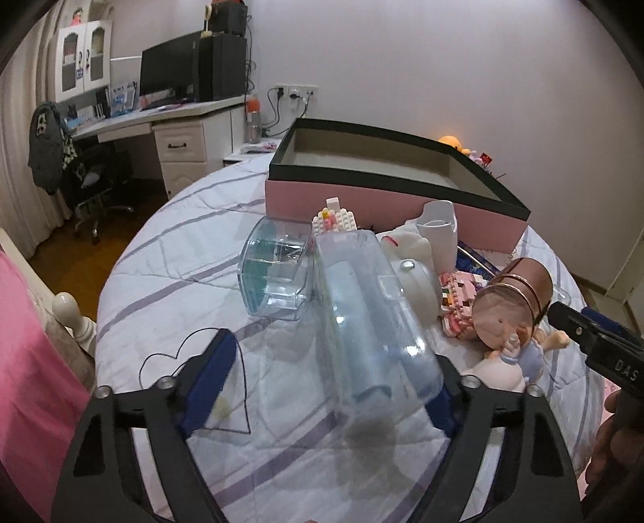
Which is the far one, point (x=287, y=62) or the bed @ (x=169, y=257)?
That's point (x=287, y=62).
Say the depth of point (x=137, y=247).
I'd estimate 180 millimetres.
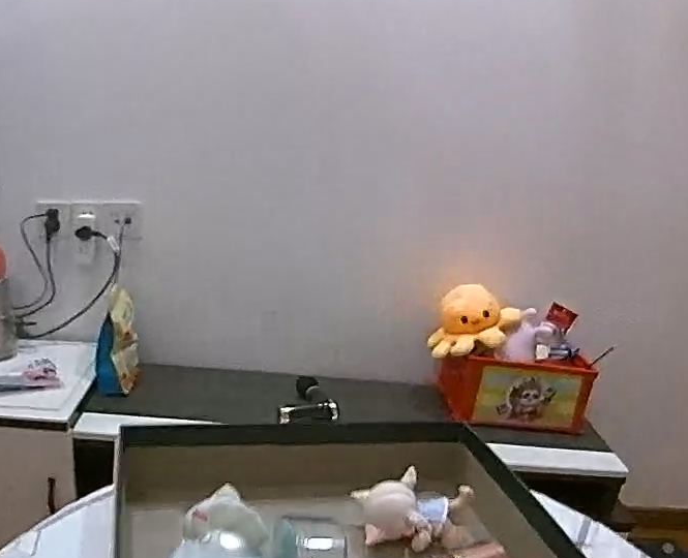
Which is the far one, the pig doll @ (x=400, y=517) or the white toy @ (x=225, y=520)?
That's the pig doll.
Say the depth of point (x=331, y=53).
I'd estimate 1386 millimetres.
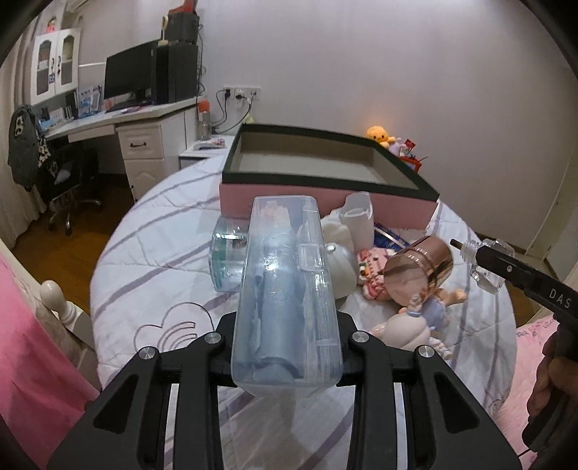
Which is the far one, point (x=281, y=131) or the white cup @ (x=358, y=217)?
That's point (x=281, y=131).
Say the depth of the doll @ (x=426, y=307).
I'd estimate 144 millimetres.
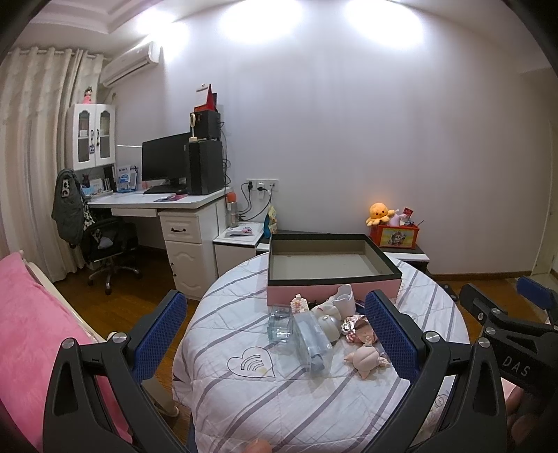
Which is the far one, point (x=105, y=114) or the white desk @ (x=167, y=206)?
That's point (x=105, y=114).
Say the depth of the round striped table @ (x=244, y=394).
I'd estimate 217 millimetres.
